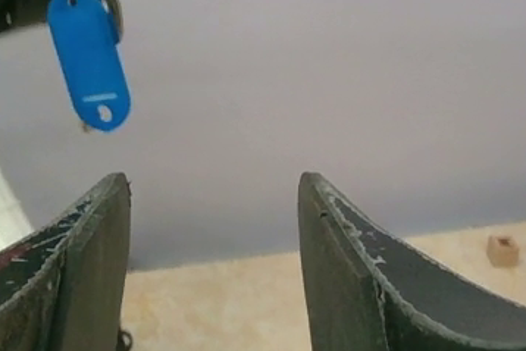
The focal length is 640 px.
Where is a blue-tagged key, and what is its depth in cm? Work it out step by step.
Pixel: (85, 16)
Edge pixels: (59, 62), (118, 55)
Apparent span = √((118 - 59)² + (62 - 55)²) = 59 px
Actual span ≈ 1.9 cm
Depth = focal length · actual span / apparent span = 640 · 1.9 / 59 = 20.6 cm
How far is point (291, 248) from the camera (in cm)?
93.1
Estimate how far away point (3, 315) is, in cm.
7.1
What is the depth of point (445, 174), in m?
0.931
